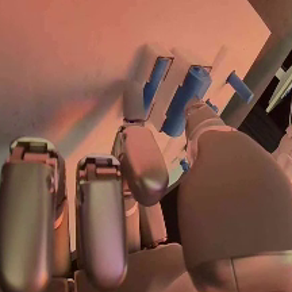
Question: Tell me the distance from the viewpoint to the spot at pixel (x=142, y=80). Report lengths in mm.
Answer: 133

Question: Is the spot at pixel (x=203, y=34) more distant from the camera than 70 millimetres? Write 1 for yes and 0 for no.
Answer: 1

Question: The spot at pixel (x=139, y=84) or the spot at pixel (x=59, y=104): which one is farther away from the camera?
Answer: spot at pixel (x=139, y=84)

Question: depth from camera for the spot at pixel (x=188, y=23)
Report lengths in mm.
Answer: 133

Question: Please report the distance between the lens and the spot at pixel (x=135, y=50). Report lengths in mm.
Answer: 121

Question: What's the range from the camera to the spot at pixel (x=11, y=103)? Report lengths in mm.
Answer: 86

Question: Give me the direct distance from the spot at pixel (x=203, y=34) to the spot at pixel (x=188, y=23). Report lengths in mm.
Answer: 29

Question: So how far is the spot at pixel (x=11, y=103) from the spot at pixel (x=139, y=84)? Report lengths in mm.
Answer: 88

